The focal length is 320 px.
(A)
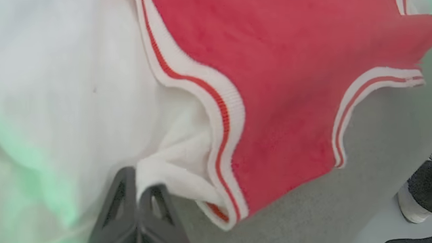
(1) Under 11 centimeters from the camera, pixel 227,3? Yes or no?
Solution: No.
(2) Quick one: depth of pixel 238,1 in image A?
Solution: 18.9 centimeters.
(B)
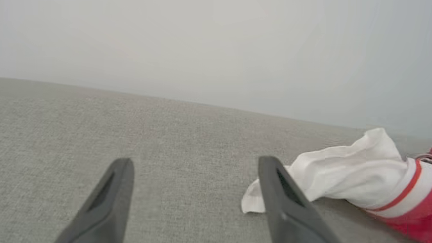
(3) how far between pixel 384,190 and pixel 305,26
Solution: 31.6 centimeters.
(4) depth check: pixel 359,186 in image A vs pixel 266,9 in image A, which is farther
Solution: Pixel 359,186 in image A.
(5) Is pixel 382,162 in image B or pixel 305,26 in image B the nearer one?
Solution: Pixel 382,162 in image B.
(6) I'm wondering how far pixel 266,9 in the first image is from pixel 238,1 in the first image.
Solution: 2.0 centimeters.
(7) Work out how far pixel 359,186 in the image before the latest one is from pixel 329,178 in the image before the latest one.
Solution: 3.3 centimeters.
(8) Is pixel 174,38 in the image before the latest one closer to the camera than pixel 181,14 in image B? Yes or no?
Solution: Yes.
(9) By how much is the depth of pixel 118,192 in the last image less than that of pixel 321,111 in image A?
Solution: 13.8 centimeters.
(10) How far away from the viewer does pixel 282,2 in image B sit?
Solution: 45.0 centimeters.
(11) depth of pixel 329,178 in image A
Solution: 22.3 centimeters.
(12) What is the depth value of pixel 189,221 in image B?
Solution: 22.4 centimeters.
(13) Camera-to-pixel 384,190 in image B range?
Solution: 21.8 centimeters.
